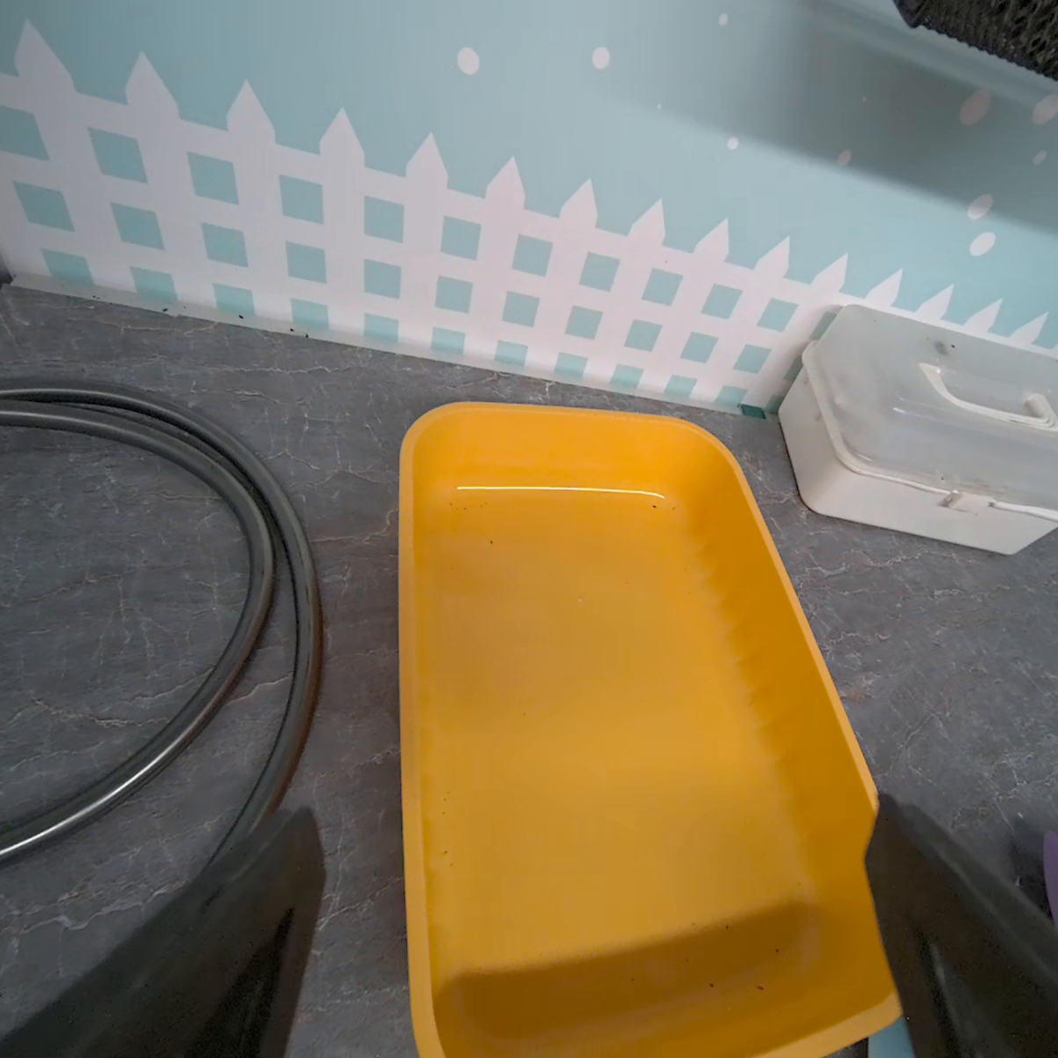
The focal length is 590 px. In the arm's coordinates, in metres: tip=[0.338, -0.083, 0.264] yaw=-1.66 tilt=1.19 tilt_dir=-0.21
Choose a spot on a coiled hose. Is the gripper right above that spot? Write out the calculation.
Coiled hose: at (99, 641)
Spot straight below the gripper: (441, 982)
Offset right in the picture: about -0.203 m
Offset up in the picture: about 0.137 m
Picture right, in the arm's axes = (cos(yaw), sin(yaw)) = (cos(-1.66), sin(-1.66)) = (-0.089, -0.996)
Picture up, in the arm's axes = (-sin(yaw), cos(yaw)) = (0.996, -0.089)
Move = offset right * picture right + offset up * picture up = -0.203 * (-0.089, -0.996) + 0.137 * (0.996, -0.089) = (0.155, 0.190) m
Goal = tip + move = (0.338, -0.083) + (0.155, 0.190) = (0.493, 0.107) m
Distance to move = sqrt(0.155^2 + 0.190^2) = 0.245 m
Lined up (within 0.02 m)? 0.245 >= 0.02, so no
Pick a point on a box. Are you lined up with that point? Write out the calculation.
Box: at (601, 685)
Spot straight below the gripper: (441, 982)
Offset right in the picture: about 0.082 m
Offset up in the picture: about 0.148 m
Picture right, in the arm's axes = (cos(yaw), sin(yaw)) = (cos(-1.66), sin(-1.66)) = (-0.089, -0.996)
Picture up, in the arm's axes = (-sin(yaw), cos(yaw)) = (0.996, -0.089)
Move = offset right * picture right + offset up * picture up = 0.082 * (-0.089, -0.996) + 0.148 * (0.996, -0.089) = (0.140, -0.095) m
Goal = tip + move = (0.338, -0.083) + (0.140, -0.095) = (0.478, -0.178) m
Distance to move = sqrt(0.140^2 + (-0.095)^2) = 0.169 m
Lined up (within 0.02 m)? 0.169 >= 0.02, so no
